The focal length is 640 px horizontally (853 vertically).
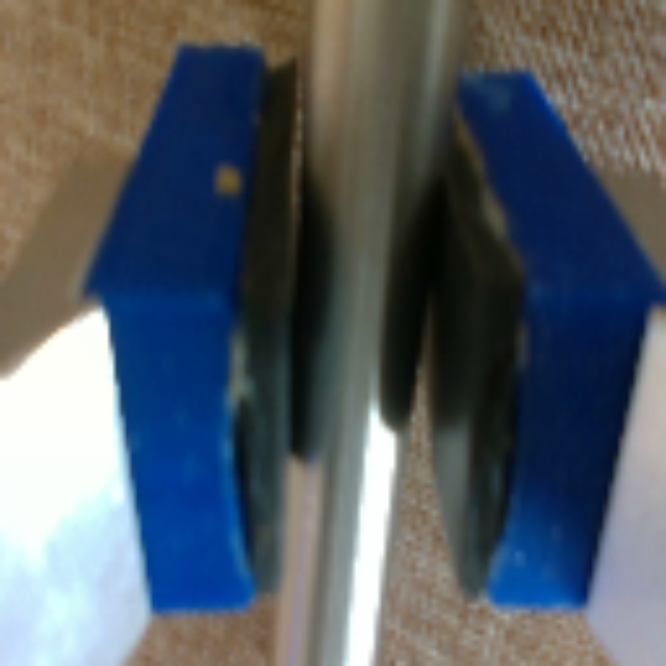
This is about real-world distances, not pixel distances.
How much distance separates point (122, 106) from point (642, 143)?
0.285m

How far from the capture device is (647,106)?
25.0 centimetres

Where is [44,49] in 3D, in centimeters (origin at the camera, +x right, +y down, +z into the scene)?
(-17.5, -12.8, 39.3)

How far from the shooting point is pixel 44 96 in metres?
0.406

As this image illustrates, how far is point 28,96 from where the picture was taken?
40.9cm

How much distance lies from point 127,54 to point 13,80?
0.094m

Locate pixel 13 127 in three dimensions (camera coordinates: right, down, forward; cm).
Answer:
(-20.6, -9.8, 41.7)

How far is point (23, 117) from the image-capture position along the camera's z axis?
1.358 ft

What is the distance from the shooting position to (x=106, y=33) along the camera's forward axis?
1.207 ft

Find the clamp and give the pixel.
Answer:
[361, 325]

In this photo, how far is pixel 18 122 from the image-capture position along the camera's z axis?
0.415 meters

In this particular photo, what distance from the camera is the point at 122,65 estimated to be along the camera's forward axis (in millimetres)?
374

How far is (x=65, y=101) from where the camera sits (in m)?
0.403

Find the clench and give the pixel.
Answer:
(366, 522)
